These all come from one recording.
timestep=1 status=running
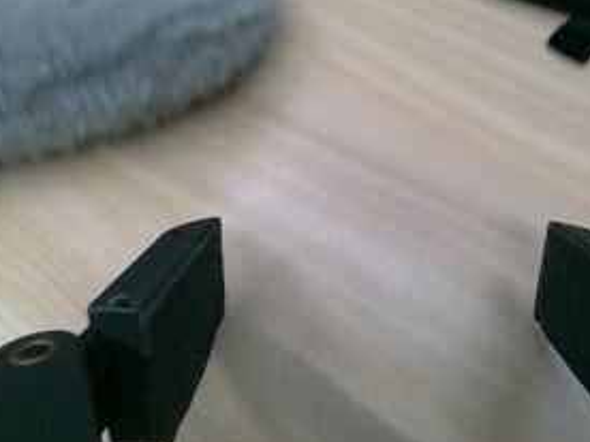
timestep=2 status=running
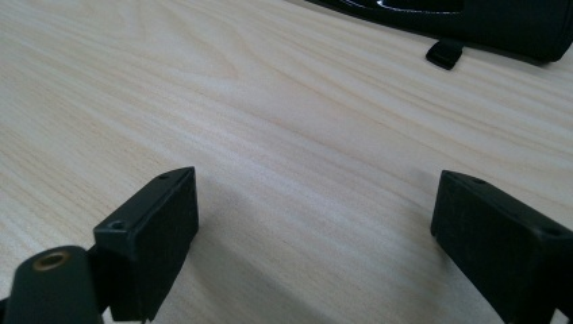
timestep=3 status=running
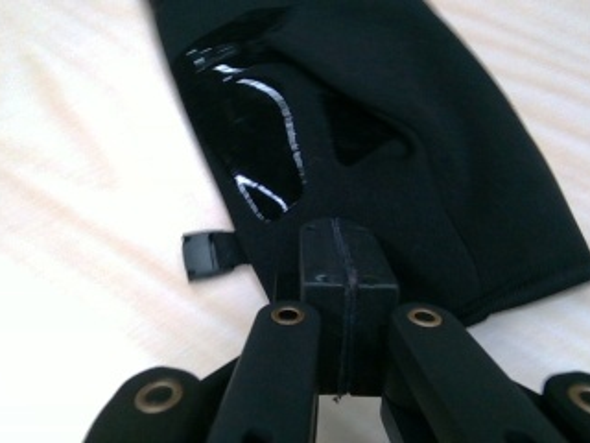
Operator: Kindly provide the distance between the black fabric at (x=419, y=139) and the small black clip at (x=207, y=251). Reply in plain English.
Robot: That's roughly 70 mm.
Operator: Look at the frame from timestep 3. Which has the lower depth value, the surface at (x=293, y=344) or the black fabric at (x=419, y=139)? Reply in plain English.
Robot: the surface at (x=293, y=344)
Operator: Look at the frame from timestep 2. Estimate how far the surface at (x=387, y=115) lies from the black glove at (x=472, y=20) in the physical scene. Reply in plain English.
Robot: I get 67 mm.
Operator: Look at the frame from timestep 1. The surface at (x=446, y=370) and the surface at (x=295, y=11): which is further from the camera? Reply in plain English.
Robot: That's the surface at (x=295, y=11).
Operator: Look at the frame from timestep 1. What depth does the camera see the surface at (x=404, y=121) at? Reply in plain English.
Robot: That's 133 mm.
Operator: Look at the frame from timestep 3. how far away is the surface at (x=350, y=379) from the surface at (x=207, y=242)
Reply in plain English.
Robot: Somewhere around 62 mm.
